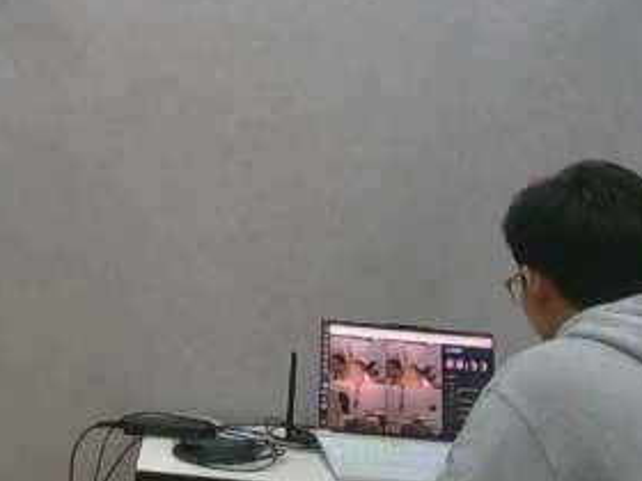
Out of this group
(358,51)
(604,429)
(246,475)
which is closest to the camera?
(604,429)

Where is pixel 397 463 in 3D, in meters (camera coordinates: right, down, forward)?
(0.134, 0.398, 1.624)

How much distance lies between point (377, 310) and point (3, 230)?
2.747 feet

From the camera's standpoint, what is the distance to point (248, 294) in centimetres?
197.9

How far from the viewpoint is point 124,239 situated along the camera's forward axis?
194.3 centimetres

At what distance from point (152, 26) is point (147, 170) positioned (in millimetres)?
310

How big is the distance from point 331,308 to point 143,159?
523 mm

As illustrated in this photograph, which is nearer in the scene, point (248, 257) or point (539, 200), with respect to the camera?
point (539, 200)

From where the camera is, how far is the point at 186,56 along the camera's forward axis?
6.462ft

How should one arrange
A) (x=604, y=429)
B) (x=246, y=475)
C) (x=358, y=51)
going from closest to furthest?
(x=604, y=429), (x=246, y=475), (x=358, y=51)

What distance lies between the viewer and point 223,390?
196.7 centimetres

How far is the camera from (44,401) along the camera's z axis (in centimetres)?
190.9

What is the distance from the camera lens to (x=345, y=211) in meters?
2.012

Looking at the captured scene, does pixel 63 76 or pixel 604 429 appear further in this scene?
pixel 63 76

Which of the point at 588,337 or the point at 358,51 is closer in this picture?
the point at 588,337

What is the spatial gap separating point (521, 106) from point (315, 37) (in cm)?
46.5

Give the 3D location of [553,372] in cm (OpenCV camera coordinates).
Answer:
(24.9, 14.6, 103.6)

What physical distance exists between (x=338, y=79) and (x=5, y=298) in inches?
34.12

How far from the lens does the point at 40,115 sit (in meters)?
1.922

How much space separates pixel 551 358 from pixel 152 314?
1.092 metres

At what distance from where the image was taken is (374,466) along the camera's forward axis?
1593 millimetres

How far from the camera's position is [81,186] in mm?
1931

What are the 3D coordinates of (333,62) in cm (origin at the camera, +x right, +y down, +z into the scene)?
(1.9, -37.9, 201.4)
